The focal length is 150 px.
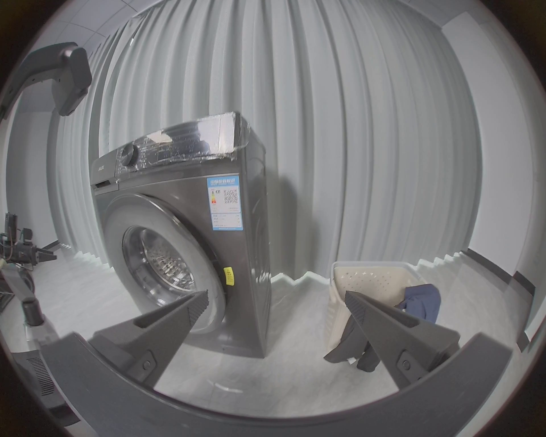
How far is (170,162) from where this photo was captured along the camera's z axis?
25.7cm

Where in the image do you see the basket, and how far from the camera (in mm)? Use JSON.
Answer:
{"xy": [364, 279], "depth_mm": 578}

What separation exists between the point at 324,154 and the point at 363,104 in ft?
1.262

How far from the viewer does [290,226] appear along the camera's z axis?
2.880 ft

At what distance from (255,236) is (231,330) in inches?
13.15

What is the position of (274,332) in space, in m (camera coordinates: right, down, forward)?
(0.004, 0.548, 0.609)

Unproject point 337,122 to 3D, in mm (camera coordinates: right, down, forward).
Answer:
(341, -516, 671)

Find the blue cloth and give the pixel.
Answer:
[420,301]

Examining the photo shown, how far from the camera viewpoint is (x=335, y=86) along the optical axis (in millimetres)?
604

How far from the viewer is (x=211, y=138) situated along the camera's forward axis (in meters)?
0.245

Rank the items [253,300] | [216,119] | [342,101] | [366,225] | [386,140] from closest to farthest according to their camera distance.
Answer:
1. [216,119]
2. [253,300]
3. [342,101]
4. [386,140]
5. [366,225]

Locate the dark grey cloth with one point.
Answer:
(341,349)

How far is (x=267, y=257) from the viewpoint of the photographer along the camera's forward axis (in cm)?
59.9

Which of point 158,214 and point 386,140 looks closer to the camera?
point 158,214

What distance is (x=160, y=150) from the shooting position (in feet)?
0.836

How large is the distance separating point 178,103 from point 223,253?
1.032 meters

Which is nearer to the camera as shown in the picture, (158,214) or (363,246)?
(158,214)

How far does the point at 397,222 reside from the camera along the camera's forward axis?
859 millimetres

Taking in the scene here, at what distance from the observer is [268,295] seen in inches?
26.18

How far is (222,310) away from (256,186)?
331mm
